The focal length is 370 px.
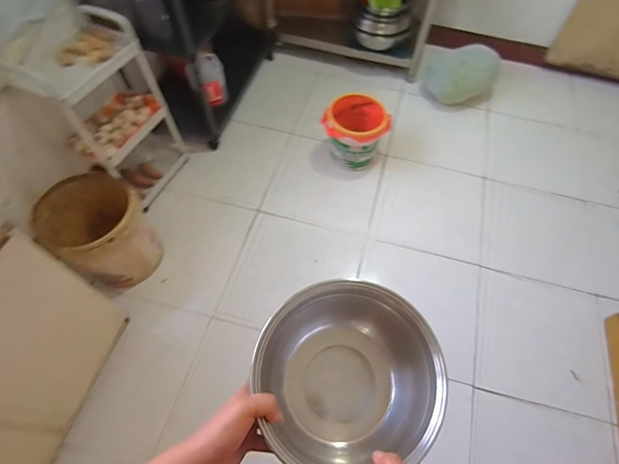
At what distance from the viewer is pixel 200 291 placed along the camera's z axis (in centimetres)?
143.2

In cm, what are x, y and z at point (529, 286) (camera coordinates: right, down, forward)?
(86.6, 21.4, 138.7)

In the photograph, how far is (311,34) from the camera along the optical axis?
2.007 meters

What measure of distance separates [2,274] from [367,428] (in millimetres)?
771

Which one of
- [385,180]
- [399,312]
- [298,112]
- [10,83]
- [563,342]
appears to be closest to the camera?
[399,312]

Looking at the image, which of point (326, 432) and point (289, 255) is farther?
point (289, 255)

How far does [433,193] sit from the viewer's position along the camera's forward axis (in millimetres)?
1659

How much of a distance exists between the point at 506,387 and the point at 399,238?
0.686 m

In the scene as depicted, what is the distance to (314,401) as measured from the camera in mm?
519

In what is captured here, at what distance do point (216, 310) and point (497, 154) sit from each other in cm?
145.9

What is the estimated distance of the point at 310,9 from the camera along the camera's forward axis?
1911mm

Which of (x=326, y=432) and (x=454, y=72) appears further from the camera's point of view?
(x=454, y=72)

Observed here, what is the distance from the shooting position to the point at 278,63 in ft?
6.617

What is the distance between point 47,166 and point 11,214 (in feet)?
0.619

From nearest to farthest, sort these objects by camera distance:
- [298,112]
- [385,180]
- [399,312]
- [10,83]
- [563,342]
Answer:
[399,312]
[10,83]
[563,342]
[385,180]
[298,112]

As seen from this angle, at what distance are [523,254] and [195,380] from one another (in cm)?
135.7

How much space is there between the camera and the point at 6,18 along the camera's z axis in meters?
1.103

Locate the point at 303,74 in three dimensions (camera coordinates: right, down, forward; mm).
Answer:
(-25, -846, 2004)

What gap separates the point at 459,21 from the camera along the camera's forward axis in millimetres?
1902

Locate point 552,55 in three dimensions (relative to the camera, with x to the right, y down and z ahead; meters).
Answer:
(1.308, -0.953, 1.888)

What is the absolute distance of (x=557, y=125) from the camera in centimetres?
183.5

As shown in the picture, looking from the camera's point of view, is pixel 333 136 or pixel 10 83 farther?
pixel 333 136

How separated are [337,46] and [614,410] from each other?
6.731ft
